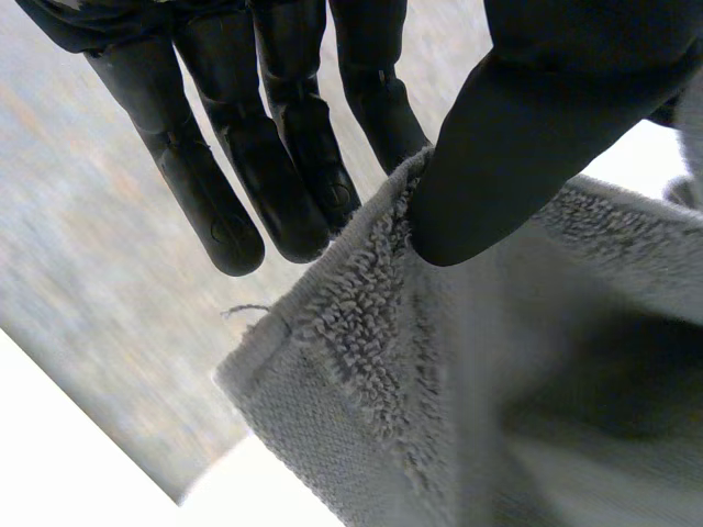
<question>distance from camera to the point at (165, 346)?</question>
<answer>26.8 inches</answer>
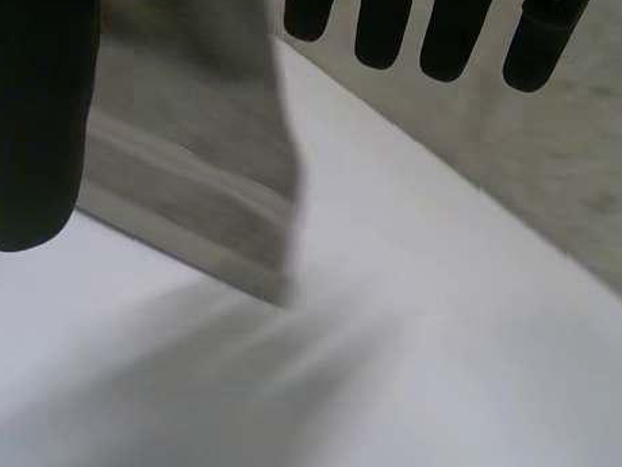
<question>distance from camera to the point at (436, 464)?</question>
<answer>9.9 inches</answer>
